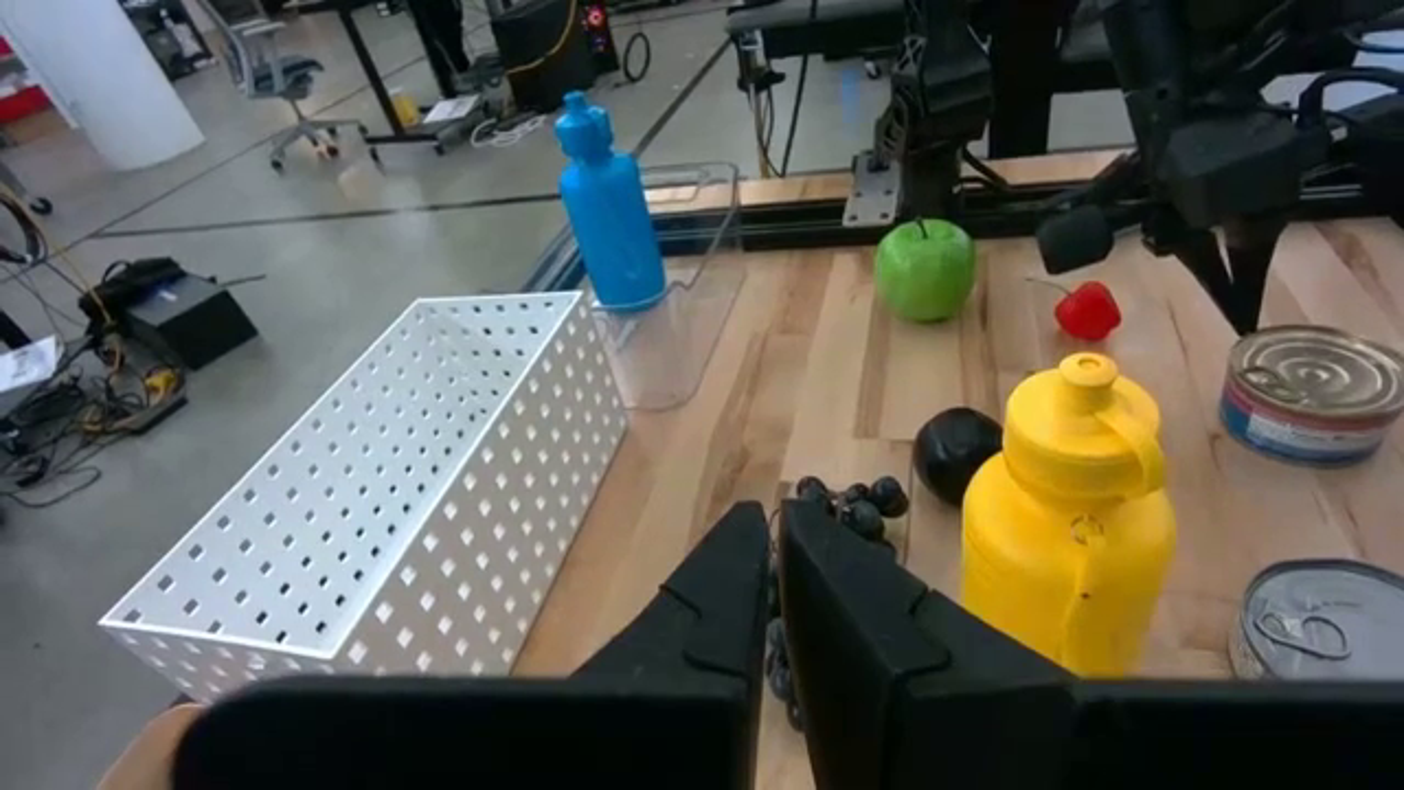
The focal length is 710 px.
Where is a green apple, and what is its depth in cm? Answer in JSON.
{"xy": [924, 251], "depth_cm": 55.1}
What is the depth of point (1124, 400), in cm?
22.7
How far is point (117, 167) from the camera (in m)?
5.168
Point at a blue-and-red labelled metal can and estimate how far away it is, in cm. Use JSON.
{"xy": [1312, 382], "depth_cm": 40.3}
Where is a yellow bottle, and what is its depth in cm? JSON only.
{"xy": [1069, 516], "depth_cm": 24.0}
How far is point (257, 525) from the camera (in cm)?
40.4
